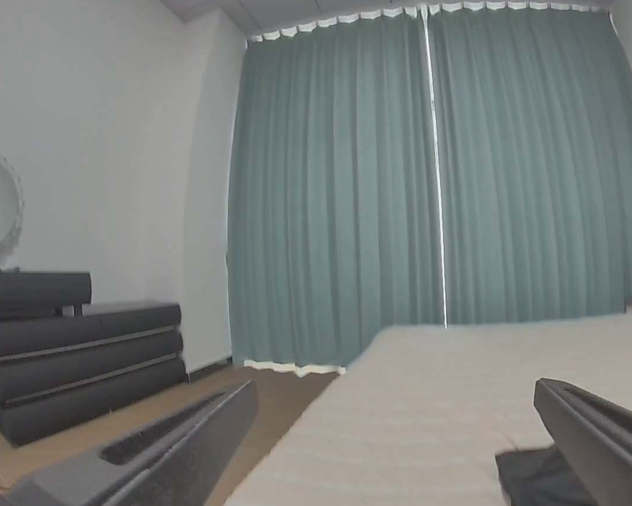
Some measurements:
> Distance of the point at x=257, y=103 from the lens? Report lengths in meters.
around 2.466 meters
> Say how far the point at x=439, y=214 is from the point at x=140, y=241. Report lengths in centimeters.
around 209.5 centimeters
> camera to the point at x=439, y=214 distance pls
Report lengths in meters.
around 1.856 meters
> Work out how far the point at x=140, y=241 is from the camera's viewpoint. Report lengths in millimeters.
around 2138 millimeters
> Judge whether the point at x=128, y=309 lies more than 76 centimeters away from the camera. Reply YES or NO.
YES
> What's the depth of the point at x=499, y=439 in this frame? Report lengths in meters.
around 0.447 meters
